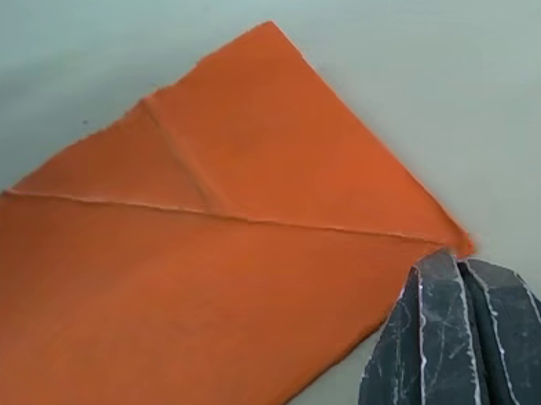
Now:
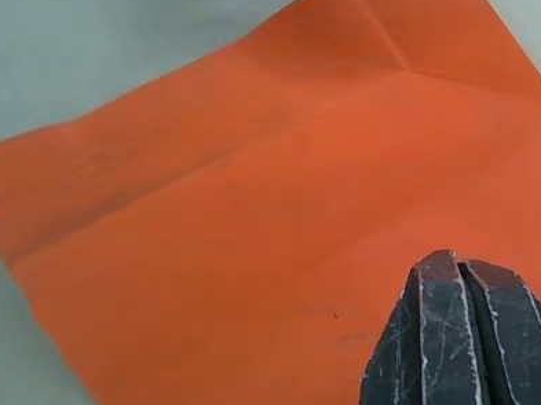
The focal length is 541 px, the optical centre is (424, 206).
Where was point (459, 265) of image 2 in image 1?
on the gripper
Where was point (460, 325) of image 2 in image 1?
on the gripper
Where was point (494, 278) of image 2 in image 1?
on the gripper
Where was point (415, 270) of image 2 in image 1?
on the gripper
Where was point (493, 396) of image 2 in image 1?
on the gripper
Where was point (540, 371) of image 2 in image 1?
on the gripper
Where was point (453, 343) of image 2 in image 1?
on the gripper
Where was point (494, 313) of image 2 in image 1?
on the gripper
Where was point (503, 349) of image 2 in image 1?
on the gripper
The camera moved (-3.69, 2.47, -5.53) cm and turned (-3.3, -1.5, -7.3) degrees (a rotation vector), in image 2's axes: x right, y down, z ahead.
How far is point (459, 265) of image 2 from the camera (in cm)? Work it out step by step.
In image 1: it moves with the camera, so can't triangulate
Estimated depth ≈ 8.7 cm
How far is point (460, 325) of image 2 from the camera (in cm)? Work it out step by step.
In image 1: it moves with the camera, so can't triangulate
Estimated depth ≈ 7.0 cm
